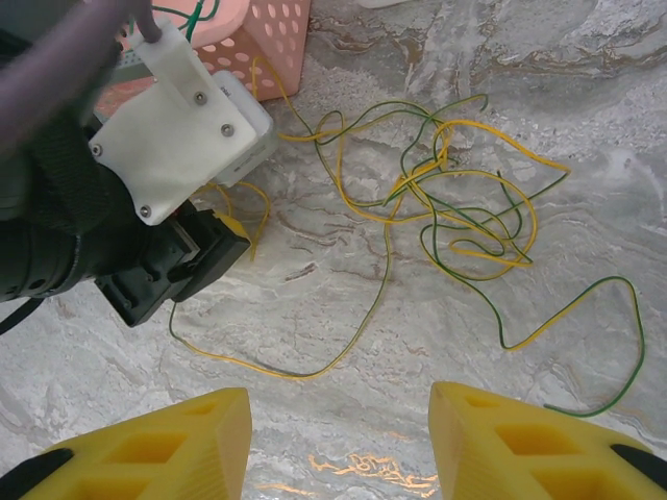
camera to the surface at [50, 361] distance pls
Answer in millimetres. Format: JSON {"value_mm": 346}
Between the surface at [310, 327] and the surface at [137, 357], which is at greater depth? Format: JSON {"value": "surface at [137, 357]"}
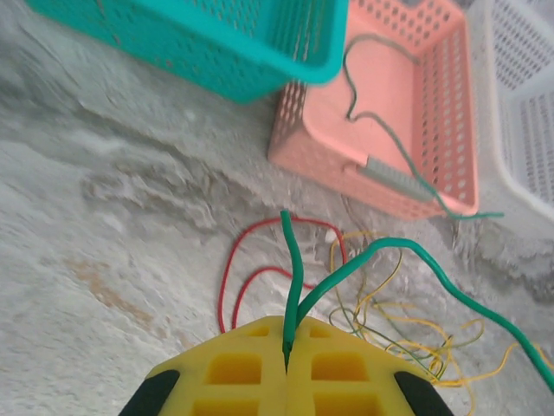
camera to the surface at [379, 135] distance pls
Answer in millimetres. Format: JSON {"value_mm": 415}
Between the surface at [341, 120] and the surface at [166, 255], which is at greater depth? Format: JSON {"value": "surface at [341, 120]"}
